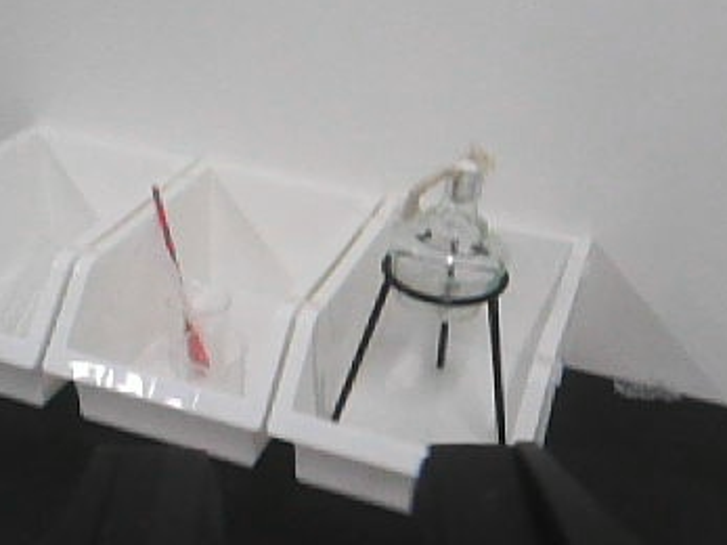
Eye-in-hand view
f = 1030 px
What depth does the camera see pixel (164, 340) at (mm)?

778 mm.

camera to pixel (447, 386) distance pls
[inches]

31 in.

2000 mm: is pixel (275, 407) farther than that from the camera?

No.

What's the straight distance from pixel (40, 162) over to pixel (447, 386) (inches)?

15 in.

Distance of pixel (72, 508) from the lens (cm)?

10 cm.

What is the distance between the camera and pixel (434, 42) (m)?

0.73 m.

